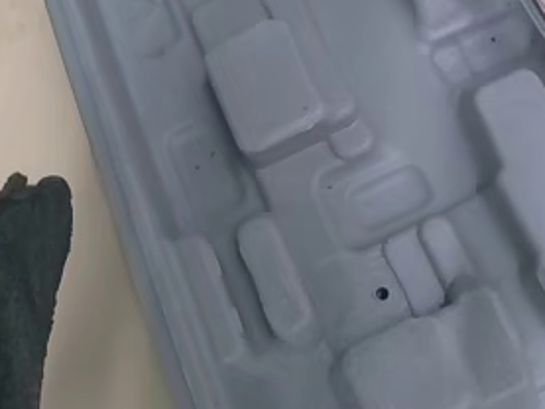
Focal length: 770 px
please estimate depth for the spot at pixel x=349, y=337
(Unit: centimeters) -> 16.7
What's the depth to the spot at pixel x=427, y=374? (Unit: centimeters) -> 15.9
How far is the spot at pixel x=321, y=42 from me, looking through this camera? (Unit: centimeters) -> 18.8
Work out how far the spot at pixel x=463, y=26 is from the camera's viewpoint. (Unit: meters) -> 0.181
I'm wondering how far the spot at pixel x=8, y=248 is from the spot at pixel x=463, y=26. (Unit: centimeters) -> 13.3
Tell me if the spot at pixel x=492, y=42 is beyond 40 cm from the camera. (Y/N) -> N
